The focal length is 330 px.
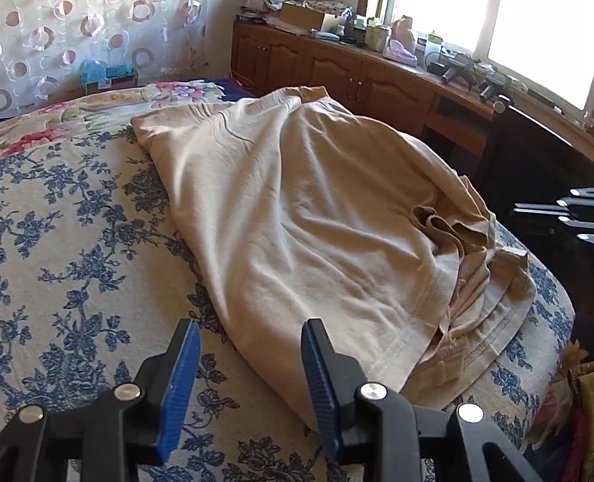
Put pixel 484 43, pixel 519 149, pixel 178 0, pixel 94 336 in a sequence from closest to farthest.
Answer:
pixel 94 336, pixel 519 149, pixel 484 43, pixel 178 0

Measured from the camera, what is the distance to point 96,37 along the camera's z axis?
54.53 inches

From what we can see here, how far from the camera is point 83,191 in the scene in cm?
24.1

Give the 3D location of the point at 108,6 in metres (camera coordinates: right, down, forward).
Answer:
(-1.014, -1.358, 1.317)

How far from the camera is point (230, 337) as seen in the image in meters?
0.172

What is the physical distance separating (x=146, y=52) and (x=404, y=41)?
147.2cm

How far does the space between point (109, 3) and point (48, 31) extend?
38.3 centimetres

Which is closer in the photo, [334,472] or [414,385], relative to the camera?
[334,472]

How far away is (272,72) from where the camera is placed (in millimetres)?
1834

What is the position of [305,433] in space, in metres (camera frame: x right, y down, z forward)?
(0.007, 0.094, 0.145)

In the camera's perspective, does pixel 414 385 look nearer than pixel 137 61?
Yes

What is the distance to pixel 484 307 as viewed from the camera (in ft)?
0.739

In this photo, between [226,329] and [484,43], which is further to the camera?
[484,43]

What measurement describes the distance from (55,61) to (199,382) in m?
2.035

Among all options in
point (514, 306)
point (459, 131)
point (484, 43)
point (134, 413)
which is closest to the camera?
point (134, 413)

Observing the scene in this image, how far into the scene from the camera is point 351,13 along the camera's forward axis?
1.602m

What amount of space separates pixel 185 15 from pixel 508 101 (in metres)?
1.855

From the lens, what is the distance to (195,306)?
0.187 meters

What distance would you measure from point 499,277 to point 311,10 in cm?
179.0

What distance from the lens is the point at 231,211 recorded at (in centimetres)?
24.1

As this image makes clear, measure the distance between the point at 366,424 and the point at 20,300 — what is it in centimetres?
20.7

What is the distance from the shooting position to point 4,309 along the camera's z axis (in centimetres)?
14.5

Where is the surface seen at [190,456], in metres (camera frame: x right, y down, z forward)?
(-0.046, 0.100, 0.124)
